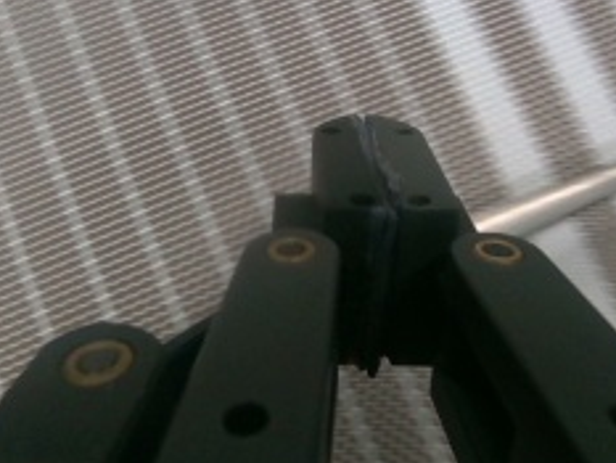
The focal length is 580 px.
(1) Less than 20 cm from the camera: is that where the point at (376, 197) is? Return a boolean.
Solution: True
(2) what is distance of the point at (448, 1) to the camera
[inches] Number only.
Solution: 5.1
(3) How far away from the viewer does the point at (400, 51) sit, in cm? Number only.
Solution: 12.8
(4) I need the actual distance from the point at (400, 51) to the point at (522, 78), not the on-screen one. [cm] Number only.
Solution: 2.8
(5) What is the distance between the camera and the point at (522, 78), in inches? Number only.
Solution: 5.1
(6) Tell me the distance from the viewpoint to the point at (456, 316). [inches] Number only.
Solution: 3.1
